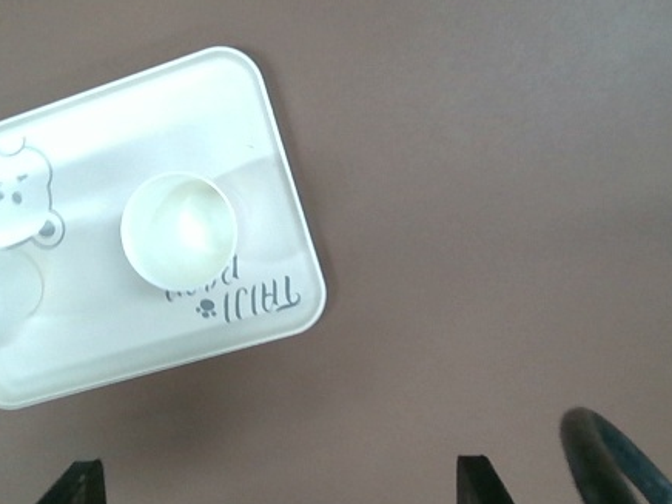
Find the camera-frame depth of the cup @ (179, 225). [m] 0.444 m
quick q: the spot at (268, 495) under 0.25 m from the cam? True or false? false
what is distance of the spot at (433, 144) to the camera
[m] 0.437 m
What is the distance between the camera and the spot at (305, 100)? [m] 0.439 m
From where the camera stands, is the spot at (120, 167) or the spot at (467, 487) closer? the spot at (467, 487)
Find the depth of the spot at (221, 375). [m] 0.474 m
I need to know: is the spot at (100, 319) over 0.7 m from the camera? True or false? false
